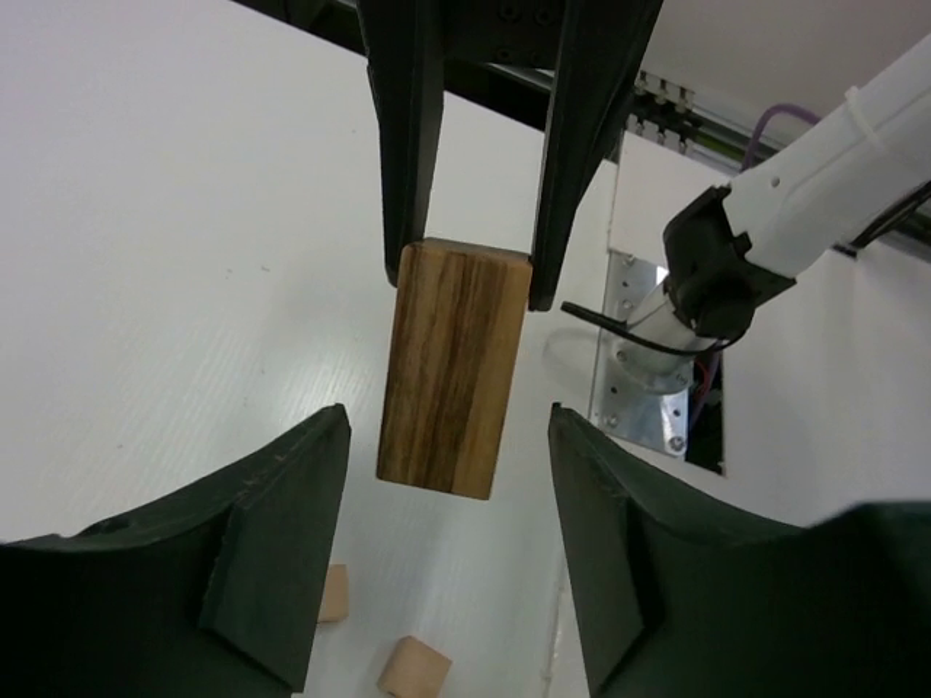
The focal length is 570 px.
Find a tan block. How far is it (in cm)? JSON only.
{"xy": [335, 607], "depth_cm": 32.4}
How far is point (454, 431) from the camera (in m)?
0.138
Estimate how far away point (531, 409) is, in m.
0.459
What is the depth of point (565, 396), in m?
0.475
